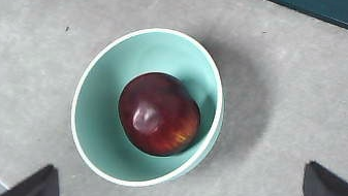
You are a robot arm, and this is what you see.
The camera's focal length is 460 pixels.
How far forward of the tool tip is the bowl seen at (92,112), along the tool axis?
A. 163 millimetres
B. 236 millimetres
B. 236 millimetres
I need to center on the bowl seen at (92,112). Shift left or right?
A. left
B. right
A. left
